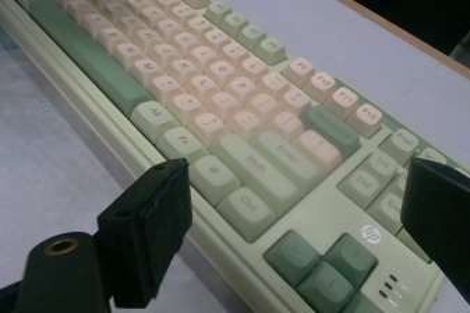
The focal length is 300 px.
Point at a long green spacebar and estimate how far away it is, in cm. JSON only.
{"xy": [126, 94], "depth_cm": 16.1}
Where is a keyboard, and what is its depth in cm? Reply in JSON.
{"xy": [187, 87], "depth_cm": 18.1}
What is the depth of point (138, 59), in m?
0.184
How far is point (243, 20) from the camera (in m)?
0.227
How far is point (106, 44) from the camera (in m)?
0.186
